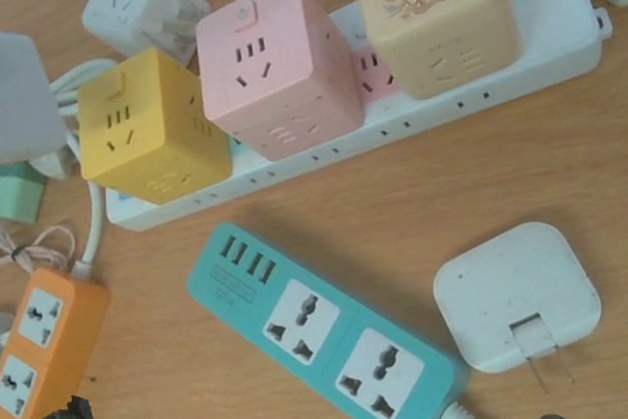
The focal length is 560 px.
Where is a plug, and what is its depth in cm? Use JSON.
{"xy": [278, 86], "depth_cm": 24.6}
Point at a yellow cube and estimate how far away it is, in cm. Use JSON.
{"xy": [150, 146], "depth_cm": 27.7}
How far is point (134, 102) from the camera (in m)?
0.287
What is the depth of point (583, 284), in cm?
24.0
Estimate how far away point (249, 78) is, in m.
0.255
